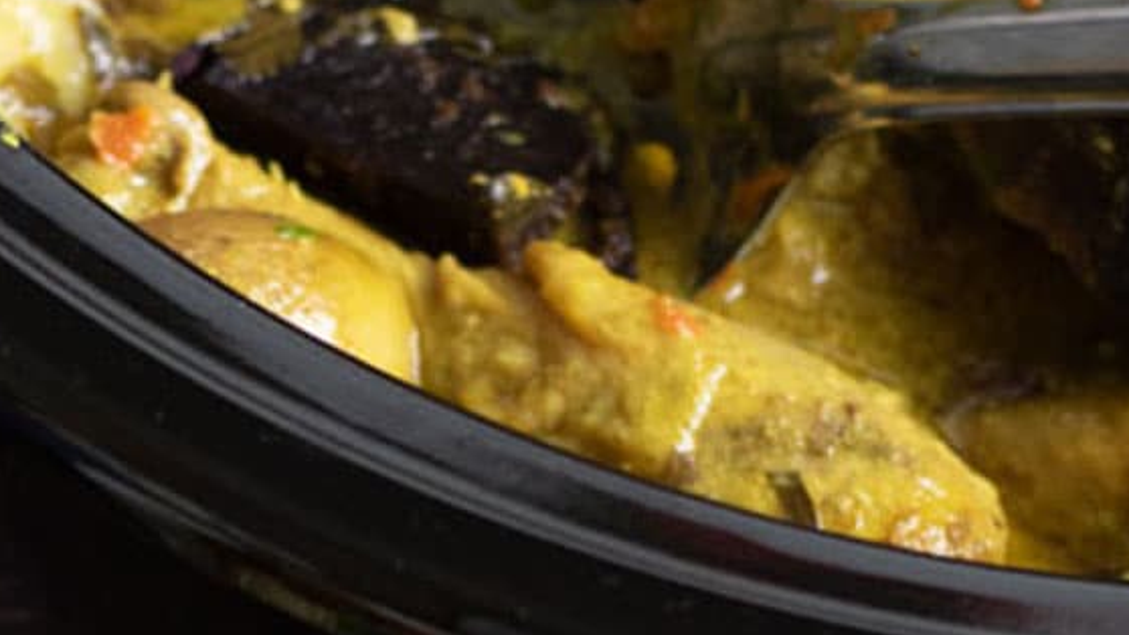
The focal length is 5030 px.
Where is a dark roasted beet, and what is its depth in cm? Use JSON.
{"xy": [415, 130], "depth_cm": 58.2}
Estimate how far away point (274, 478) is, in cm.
48.7
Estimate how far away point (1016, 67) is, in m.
0.57
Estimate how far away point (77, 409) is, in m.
0.49
